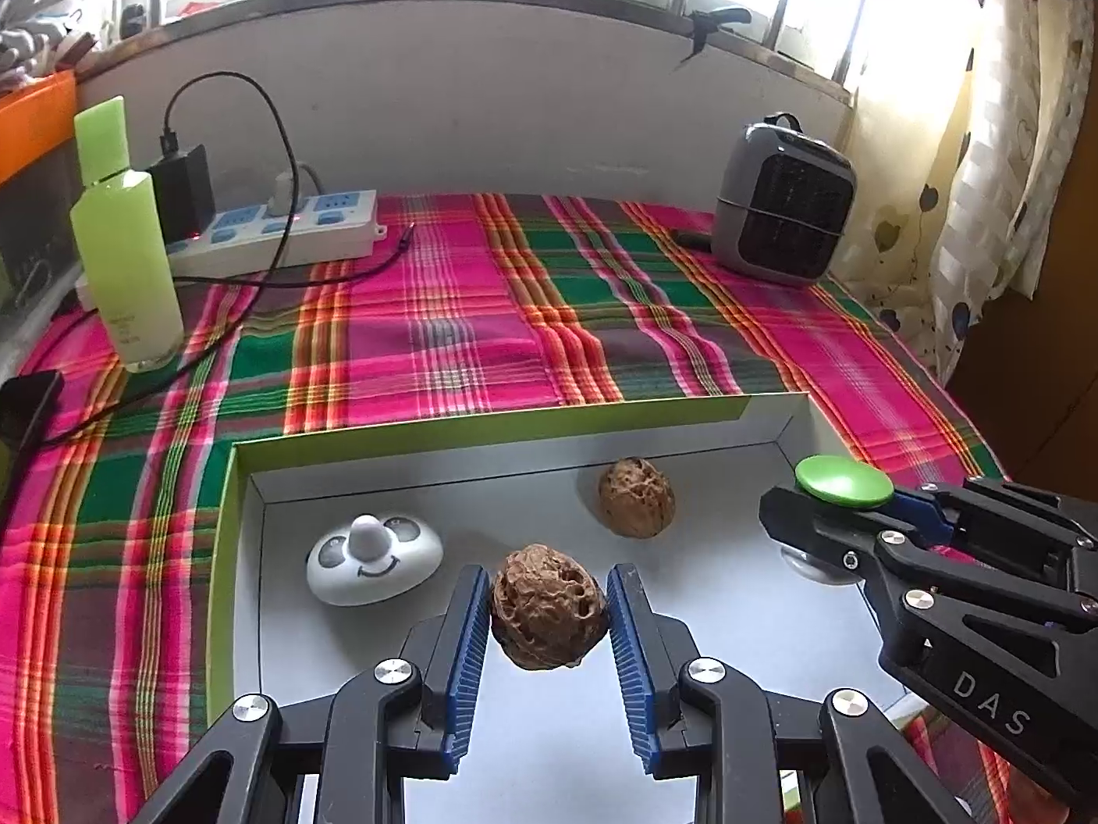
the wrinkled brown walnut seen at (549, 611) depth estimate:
10 centimetres
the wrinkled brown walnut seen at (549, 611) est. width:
3 centimetres
